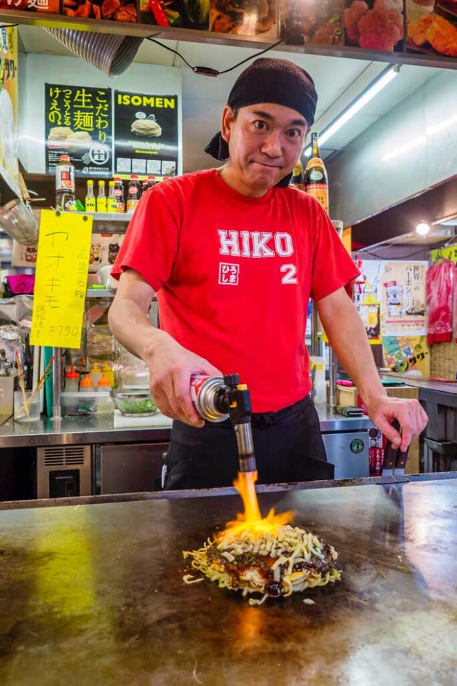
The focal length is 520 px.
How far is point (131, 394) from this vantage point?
278 centimetres

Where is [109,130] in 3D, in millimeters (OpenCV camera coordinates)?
(-922, -1639, 4031)

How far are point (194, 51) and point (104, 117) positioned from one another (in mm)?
860

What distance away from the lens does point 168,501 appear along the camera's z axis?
1405 millimetres

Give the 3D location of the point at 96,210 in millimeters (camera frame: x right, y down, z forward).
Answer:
(-920, -927, 3637)

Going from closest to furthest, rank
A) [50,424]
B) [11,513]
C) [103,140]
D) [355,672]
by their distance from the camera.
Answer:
[355,672], [11,513], [50,424], [103,140]

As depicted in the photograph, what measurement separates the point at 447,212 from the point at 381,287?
11.4ft

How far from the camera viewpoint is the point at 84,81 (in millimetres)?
4039

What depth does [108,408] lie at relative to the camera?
3.14 metres

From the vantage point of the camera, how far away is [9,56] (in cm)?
293

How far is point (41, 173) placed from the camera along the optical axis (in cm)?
391

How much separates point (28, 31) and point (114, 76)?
6.03 feet

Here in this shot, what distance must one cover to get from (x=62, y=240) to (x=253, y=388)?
67.8 inches

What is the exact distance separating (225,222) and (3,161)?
4.76 ft

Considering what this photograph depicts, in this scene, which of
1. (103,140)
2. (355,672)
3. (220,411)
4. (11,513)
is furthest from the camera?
(103,140)

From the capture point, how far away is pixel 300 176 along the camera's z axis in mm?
3203

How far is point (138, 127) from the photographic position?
4.08m

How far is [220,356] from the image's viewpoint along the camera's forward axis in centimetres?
161

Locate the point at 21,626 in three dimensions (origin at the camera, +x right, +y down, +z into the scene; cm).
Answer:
(-33, 45, 83)

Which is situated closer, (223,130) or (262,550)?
(262,550)

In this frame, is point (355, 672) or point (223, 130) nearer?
point (355, 672)

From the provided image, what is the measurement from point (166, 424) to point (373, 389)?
4.35ft

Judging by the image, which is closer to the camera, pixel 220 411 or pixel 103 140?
pixel 220 411
